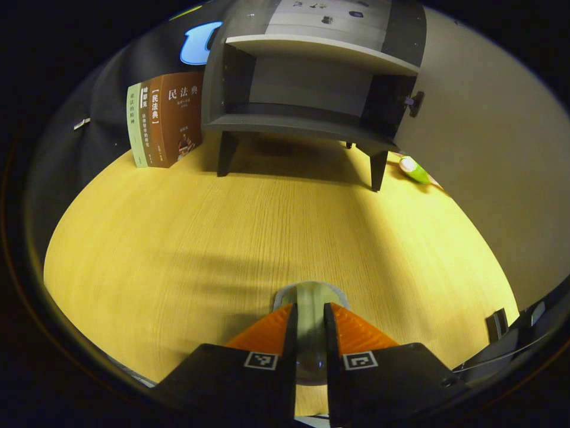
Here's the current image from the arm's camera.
Q1. Kindly provide the distance between the wooden table @ x=199, y=238 and the point at x=426, y=257. Give it in metres.
A1. 0.366m

Q2. Estimate depth: the point at x=468, y=229. Give it in metres.
A2. 0.315m

Q3. Range to the point at x=426, y=257? Give it in metres.
A3. 0.251m

Q4. Is the cabinet @ x=300, y=122 less than 0.2m away from where the picture was taken? Reply YES or NO.
A4. NO

Q5. Depth estimate for the wooden table @ x=199, y=238, please. Give it in metres.
A5. 0.252m

Q6. Are the camera and the point at x=388, y=312 separated by more than 0.42m? Reply YES or NO.
A6. NO

